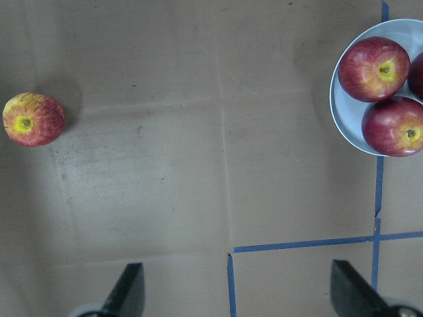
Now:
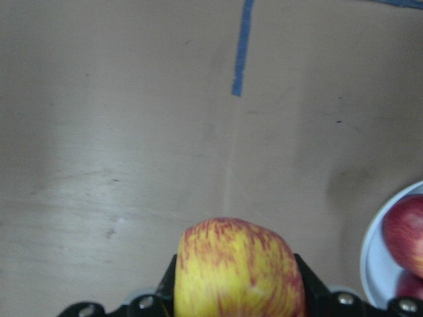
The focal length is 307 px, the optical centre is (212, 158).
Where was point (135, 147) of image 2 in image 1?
[143, 56]
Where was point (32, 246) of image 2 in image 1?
[83, 151]
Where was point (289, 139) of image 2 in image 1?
[256, 25]
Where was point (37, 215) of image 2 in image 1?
[81, 125]
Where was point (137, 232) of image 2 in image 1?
[158, 123]
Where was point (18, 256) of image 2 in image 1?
[74, 161]
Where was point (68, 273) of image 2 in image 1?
[113, 167]
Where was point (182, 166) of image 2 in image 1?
[181, 64]
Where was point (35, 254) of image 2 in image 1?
[86, 157]
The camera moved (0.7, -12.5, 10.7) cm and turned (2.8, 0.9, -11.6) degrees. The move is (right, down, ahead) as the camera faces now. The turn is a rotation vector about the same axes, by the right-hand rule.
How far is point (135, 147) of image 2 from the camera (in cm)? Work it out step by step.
Same point in image 1: (143, 56)
Lens distortion: small
With the camera's turn undone = (143, 56) rotated by (-2.8, -0.9, 11.6) degrees = (159, 60)
Disparity in y = 60 - 147 = -87 px
Pixels from centre = 60 - 158 = -98 px
Depth = (focal length * move down - pixels from centre * move ahead) / disparity = (307 * (-12.5) - (-98) * 10.7) / (-87) = (-3837.5 - (-1048.6)) / (-87) = -2788.9 / (-87) = 32.1 cm
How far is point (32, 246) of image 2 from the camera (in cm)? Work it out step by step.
Same point in image 1: (83, 151)
Lens distortion: small
With the camera's turn undone = (83, 151) rotated by (-2.8, -0.9, 11.6) degrees = (80, 139)
Disparity in y = 139 - 246 = -107 px
Pixels from centre = 139 - 158 = -19 px
Depth = (focal length * move down - pixels from centre * move ahead) / disparity = (307 * (-12.5) - (-19) * 10.7) / (-107) = (-3837.5 - (-203.3)) / (-107) = -3634.2 / (-107) = 34.0 cm
